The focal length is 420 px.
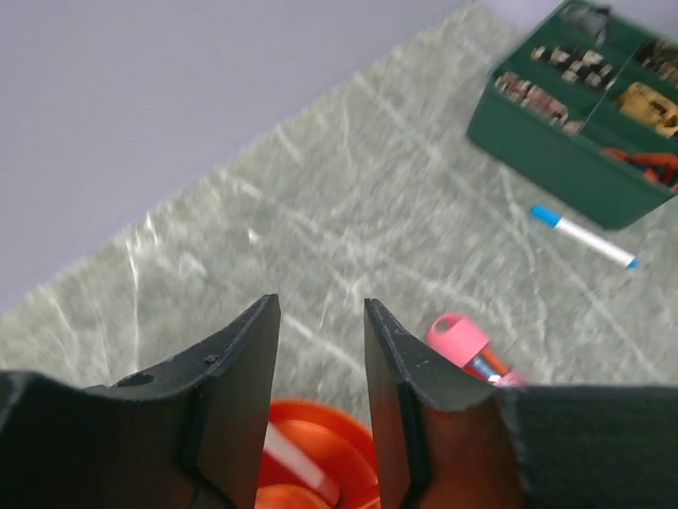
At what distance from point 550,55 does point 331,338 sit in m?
0.475

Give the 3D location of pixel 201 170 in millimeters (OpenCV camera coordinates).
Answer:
(-139, -89, 425)

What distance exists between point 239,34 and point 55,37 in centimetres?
15.3

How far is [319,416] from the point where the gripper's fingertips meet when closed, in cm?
11.9

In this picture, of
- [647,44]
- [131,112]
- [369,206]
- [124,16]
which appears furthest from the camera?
[647,44]

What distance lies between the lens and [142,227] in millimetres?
388

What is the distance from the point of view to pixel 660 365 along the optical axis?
397 mm

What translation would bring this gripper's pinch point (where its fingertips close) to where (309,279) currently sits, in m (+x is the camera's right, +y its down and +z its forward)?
(-0.020, 0.003, 0.237)

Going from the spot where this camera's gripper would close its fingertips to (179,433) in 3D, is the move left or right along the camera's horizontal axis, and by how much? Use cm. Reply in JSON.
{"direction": "left", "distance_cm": 1.7}

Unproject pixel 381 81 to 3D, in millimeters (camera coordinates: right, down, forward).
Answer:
(59, -235, 553)

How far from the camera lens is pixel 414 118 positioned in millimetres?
525

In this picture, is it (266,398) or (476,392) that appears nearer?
(476,392)

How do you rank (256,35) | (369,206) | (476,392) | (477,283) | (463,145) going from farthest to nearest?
(463,145) → (369,206) → (477,283) → (256,35) → (476,392)

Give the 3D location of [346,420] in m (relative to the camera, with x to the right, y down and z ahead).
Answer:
(0.005, 0.094, 0.238)

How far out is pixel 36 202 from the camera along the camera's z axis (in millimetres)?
304

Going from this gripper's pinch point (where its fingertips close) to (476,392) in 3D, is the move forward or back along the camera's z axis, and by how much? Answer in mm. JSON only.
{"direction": "back", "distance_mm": 83}

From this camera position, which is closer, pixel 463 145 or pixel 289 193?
pixel 289 193

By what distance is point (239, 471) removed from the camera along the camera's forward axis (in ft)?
0.305

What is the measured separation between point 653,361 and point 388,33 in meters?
0.497

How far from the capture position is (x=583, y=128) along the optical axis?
469 millimetres

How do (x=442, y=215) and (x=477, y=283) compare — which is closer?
(x=477, y=283)

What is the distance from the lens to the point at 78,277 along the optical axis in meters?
0.354

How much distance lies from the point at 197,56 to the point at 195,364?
12.90 inches

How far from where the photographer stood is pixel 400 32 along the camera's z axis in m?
0.585

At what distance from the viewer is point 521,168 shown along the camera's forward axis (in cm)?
49.2

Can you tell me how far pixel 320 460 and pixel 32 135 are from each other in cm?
28.0

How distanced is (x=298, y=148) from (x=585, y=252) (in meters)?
0.339
